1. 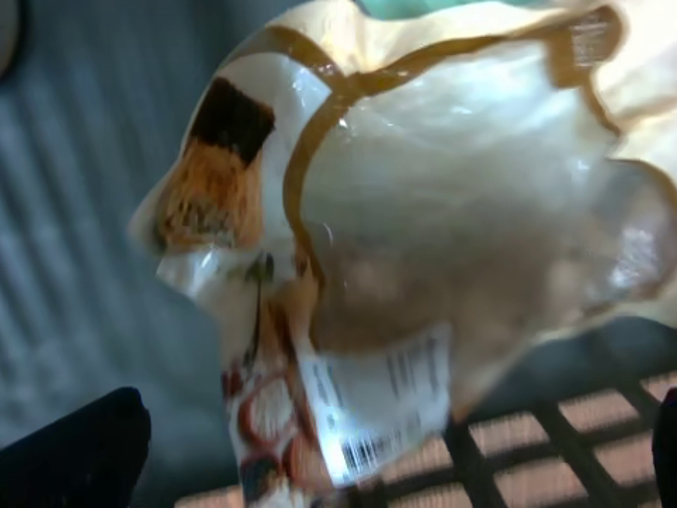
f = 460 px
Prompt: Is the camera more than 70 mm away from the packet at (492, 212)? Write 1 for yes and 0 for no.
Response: 1

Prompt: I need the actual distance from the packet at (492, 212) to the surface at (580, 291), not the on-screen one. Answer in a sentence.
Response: The distance of the packet at (492, 212) from the surface at (580, 291) is about 50 mm.

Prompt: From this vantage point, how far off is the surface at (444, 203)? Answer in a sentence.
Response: In camera coordinates, the surface at (444, 203) has a depth of 158 mm.

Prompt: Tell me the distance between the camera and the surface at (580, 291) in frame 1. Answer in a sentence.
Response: The z-distance from the camera to the surface at (580, 291) in frame 1 is 170 mm.

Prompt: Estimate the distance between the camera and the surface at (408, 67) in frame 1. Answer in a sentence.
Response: The depth at the surface at (408, 67) in frame 1 is 145 mm.

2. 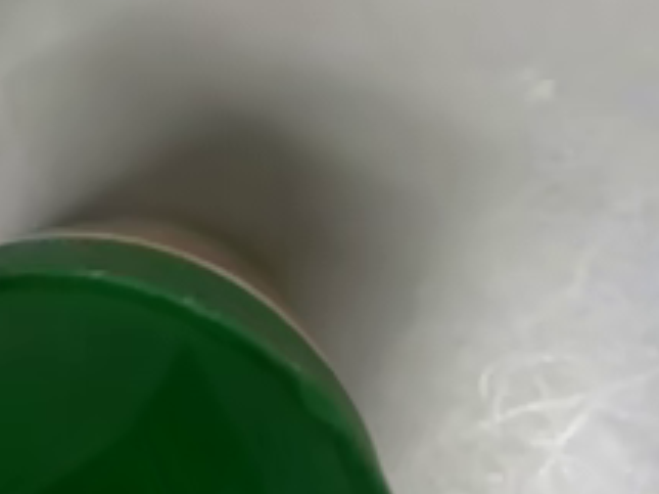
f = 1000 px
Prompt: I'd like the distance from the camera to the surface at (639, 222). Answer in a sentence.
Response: The surface at (639, 222) has a depth from the camera of 177 mm.

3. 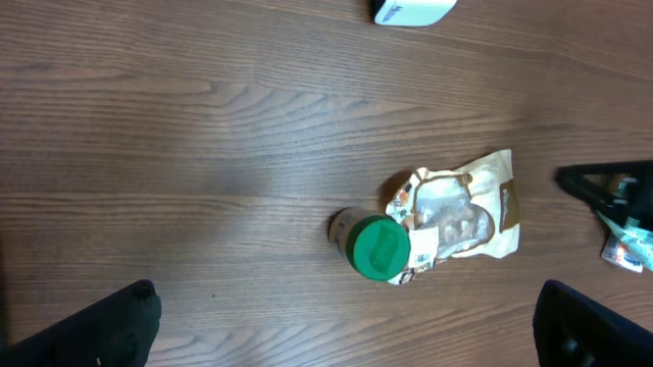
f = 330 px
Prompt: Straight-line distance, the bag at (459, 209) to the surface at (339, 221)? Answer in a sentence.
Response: Measured in 3D, the distance from the bag at (459, 209) to the surface at (339, 221) is 185 mm.

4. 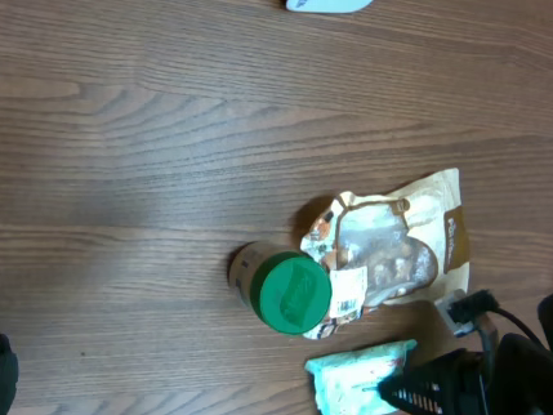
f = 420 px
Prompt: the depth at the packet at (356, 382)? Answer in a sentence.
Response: The packet at (356, 382) appears at a camera distance of 449 mm.

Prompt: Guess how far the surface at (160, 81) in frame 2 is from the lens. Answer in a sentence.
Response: From where the picture was taken, the surface at (160, 81) in frame 2 is about 167 mm away.

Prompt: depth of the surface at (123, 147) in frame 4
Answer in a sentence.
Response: Looking through the camera, the surface at (123, 147) in frame 4 is about 358 mm away.

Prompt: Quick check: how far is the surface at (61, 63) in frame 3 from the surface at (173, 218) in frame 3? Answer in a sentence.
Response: Measured point to point, the surface at (61, 63) in frame 3 and the surface at (173, 218) in frame 3 are 184 mm apart.

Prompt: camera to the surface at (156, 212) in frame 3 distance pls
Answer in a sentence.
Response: The distance from the camera to the surface at (156, 212) in frame 3 comes out to 353 mm.

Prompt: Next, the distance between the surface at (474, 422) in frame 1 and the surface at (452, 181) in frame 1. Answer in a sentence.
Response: The surface at (452, 181) in frame 1 lies at a distance from the surface at (474, 422) in frame 1 of about 97 mm.

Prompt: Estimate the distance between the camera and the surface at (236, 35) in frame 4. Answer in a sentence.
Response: The z-distance from the camera to the surface at (236, 35) in frame 4 is 393 mm.

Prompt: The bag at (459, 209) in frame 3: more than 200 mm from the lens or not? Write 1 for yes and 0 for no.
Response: 1

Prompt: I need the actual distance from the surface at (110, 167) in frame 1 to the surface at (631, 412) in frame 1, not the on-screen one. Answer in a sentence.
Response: The straight-line distance between the surface at (110, 167) in frame 1 and the surface at (631, 412) in frame 1 is 206 mm.

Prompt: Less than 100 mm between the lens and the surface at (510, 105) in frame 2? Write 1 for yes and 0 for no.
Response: 0

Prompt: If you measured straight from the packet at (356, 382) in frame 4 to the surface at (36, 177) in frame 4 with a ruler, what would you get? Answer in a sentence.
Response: The distance from the packet at (356, 382) in frame 4 to the surface at (36, 177) in frame 4 is 373 mm.

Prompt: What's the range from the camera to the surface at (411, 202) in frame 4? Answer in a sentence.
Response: The surface at (411, 202) in frame 4 is at a depth of 459 mm.

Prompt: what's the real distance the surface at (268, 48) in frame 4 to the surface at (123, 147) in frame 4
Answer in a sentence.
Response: A straight line from the surface at (268, 48) in frame 4 to the surface at (123, 147) in frame 4 would be 170 mm long.

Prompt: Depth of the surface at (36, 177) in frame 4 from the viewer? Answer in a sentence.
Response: The surface at (36, 177) in frame 4 appears at a camera distance of 332 mm.

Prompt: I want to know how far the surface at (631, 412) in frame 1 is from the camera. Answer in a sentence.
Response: The surface at (631, 412) in frame 1 appears at a camera distance of 166 mm.

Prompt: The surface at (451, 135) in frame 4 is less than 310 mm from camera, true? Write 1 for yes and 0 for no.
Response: 0

